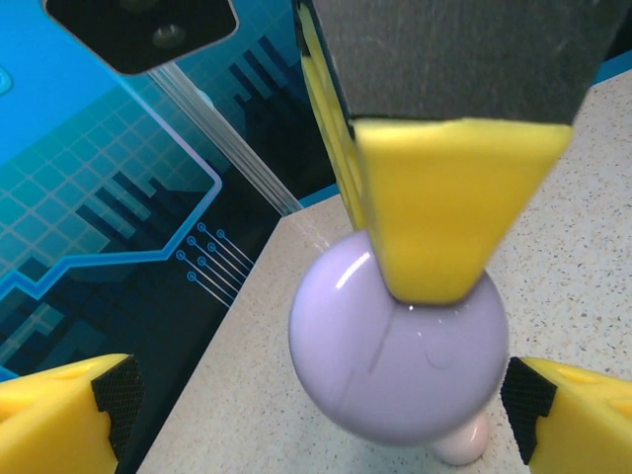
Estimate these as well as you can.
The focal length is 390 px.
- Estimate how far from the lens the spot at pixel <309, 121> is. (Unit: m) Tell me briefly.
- Seen from the camera, the spot at pixel <309, 121> lies at a depth of 0.739 m.
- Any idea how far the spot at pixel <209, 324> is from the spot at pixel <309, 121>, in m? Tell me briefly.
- distance from the spot at pixel <209, 324> to the spot at pixel <309, 121> is roughly 0.423 m
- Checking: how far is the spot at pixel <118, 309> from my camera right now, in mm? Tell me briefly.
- Relative to the camera, the spot at pixel <118, 309> sits at a depth of 596 mm.
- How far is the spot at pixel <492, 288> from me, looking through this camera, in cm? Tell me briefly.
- From the viewpoint of this photo, the spot at pixel <492, 288> is 8.3 cm away.
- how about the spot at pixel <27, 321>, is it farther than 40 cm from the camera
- yes
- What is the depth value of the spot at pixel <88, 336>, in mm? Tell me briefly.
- In camera coordinates, the spot at pixel <88, 336> has a depth of 556 mm.
